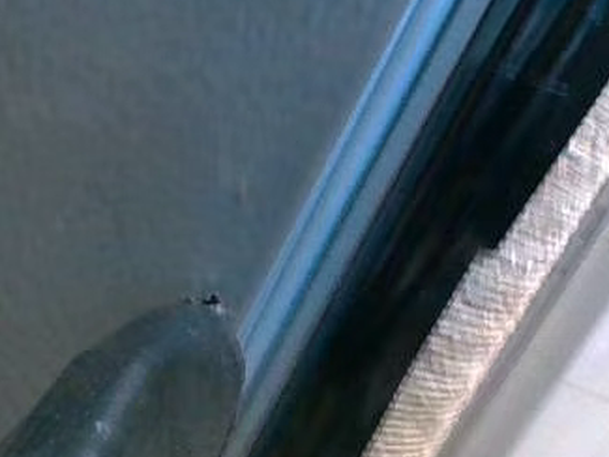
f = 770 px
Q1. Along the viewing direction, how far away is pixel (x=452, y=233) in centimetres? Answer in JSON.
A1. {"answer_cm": 10.8}

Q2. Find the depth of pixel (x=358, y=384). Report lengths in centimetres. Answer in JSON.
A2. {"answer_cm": 11.6}

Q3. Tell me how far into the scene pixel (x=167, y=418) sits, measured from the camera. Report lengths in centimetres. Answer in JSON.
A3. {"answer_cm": 7.7}

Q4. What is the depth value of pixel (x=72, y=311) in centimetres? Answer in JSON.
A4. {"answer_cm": 11.2}

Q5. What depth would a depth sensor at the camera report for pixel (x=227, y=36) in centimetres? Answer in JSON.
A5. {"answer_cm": 9.8}

